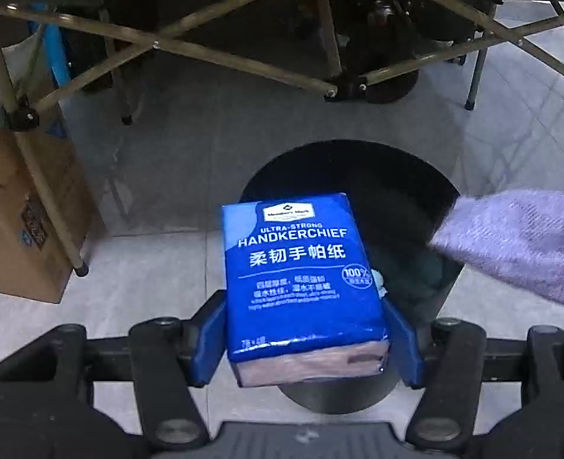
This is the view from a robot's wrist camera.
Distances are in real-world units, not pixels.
Measured point to point, the point at x=33, y=199 and the point at x=253, y=294 are 0.56m apart.
Measured point to point, the point at x=148, y=72 and the point at x=254, y=9 are 0.47m apart.
Measured point to point, the point at x=513, y=38 and the point at x=56, y=252 are 0.71m apart.
The point at x=468, y=335 is at a depth of 0.09m.
